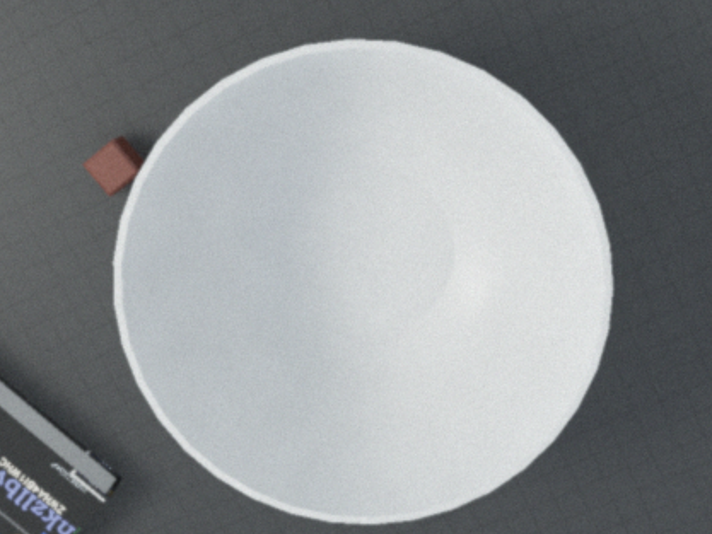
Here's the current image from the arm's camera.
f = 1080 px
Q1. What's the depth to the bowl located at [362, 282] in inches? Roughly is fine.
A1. 20

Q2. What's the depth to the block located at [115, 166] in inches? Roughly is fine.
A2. 19

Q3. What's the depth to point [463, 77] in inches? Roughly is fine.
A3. 17

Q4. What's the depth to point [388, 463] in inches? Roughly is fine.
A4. 19

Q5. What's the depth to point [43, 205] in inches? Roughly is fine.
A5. 20

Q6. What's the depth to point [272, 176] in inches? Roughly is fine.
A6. 20

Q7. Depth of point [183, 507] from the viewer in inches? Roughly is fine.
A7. 22

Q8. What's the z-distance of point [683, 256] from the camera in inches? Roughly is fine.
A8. 20

